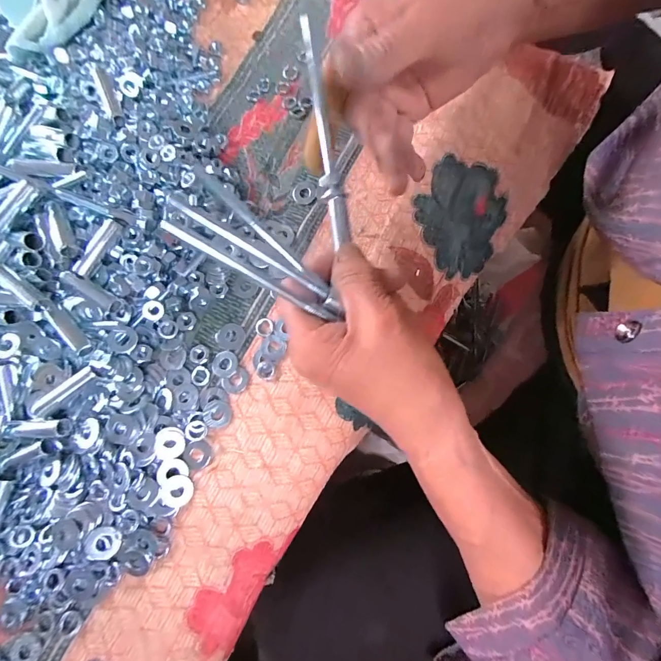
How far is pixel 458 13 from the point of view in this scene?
191 millimetres

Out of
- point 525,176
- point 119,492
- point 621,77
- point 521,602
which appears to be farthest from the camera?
point 621,77

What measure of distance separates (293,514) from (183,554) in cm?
7.0

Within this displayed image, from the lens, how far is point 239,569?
22.6 cm

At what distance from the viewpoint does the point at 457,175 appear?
27.8cm

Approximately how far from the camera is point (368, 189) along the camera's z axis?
10.91 inches

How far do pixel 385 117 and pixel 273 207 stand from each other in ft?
0.35

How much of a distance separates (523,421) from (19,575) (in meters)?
0.42

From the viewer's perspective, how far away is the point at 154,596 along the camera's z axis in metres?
0.22

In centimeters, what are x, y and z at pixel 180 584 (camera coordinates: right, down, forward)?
(-9.2, 15.5, 22.1)

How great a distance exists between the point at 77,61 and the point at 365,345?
336 millimetres

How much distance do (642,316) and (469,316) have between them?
13.31 inches

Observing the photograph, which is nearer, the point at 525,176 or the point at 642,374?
the point at 642,374

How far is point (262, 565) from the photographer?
0.23 meters

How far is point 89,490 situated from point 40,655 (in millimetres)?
96

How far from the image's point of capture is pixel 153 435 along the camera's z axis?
0.794ft

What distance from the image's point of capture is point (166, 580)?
22.3cm

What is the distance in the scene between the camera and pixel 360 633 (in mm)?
234

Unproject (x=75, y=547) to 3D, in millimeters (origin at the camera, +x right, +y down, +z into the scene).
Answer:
(-159, 136, 226)

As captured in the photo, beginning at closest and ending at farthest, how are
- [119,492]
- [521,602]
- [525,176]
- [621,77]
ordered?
[521,602] < [119,492] < [525,176] < [621,77]

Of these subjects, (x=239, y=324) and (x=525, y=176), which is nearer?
(x=239, y=324)

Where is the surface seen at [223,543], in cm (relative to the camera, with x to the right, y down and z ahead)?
(-6.6, 13.2, 22.4)

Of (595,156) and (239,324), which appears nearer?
(239,324)
